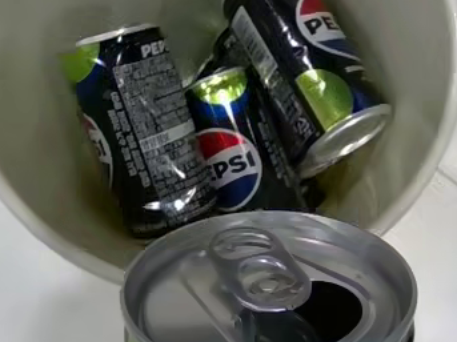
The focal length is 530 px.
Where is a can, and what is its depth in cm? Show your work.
Pixel: (129, 96)
Opposite edges: (95, 145), (189, 113)
Apparent size = √((189 - 95)² + (145 - 113)²) = 99 px
True size ≈ 4.9 cm
Depth = focal length · true size / apparent size = 530 · 4.9 / 99 = 26.2 cm
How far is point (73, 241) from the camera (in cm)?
20.4
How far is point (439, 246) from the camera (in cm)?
43.3
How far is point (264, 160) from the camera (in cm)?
27.5
